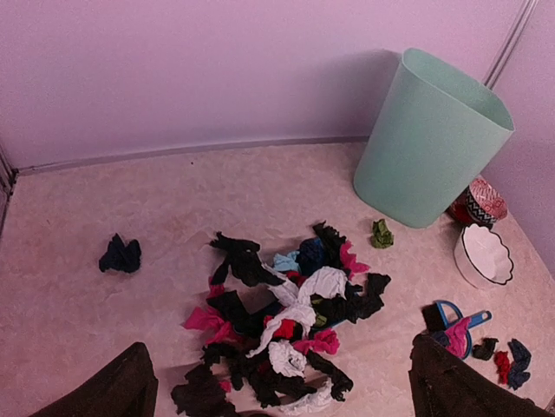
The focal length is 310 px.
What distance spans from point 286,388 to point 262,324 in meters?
0.080

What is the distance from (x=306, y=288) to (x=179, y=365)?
17.9 centimetres

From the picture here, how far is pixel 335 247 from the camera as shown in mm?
451

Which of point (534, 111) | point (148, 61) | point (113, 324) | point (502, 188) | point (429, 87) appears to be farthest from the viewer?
point (502, 188)

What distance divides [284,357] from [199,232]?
22.2 cm

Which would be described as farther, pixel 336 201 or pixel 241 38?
pixel 336 201

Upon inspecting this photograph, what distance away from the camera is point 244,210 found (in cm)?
48.6

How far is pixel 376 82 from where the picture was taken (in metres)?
0.599

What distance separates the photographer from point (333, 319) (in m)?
0.370

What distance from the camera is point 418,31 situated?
1.699 feet

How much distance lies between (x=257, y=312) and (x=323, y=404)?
135 mm

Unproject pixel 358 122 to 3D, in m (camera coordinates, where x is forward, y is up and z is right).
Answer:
(0.681, 0.200, 0.187)

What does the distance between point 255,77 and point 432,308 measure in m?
0.488

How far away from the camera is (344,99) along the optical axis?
0.612 meters

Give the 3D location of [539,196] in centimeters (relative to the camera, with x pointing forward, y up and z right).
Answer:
(62.2, 3.3, 71.2)

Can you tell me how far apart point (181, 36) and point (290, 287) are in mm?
392

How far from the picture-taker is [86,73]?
14.85 inches

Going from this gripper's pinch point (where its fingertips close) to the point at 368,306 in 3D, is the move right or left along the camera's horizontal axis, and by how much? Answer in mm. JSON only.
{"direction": "right", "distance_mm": 125}

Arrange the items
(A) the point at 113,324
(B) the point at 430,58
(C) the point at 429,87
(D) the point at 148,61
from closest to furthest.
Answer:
(A) the point at 113,324
(C) the point at 429,87
(D) the point at 148,61
(B) the point at 430,58

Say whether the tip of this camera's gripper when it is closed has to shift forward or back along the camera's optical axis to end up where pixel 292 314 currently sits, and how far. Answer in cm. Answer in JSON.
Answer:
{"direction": "forward", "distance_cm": 22.2}

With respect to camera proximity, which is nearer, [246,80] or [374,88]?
[246,80]

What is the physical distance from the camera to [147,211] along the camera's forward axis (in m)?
0.444

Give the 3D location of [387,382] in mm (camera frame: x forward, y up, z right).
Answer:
(346, -231, 145)

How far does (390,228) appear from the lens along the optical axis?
52.8cm

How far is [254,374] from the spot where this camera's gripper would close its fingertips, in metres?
0.255

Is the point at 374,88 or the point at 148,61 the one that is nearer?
the point at 148,61

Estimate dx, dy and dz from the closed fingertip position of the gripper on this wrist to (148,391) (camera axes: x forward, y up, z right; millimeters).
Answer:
(-4, -15, -48)
